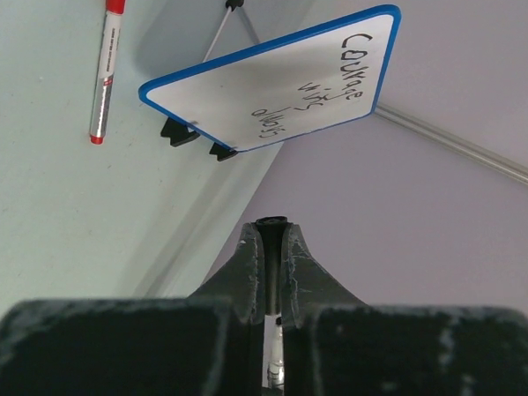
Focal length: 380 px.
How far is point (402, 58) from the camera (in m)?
0.818
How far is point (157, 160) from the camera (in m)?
0.415
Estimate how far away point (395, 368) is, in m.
0.031
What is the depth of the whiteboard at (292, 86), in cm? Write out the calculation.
True span ~ 20.9 cm
Edge pixels: (183, 122), (390, 54)
Span in the image = sqrt((390 - 183)**2 + (122 - 54)**2) = 218 px
Distance from the camera = focal length * true span / span in the image = 380 * 20.9 / 218 = 36.4 cm
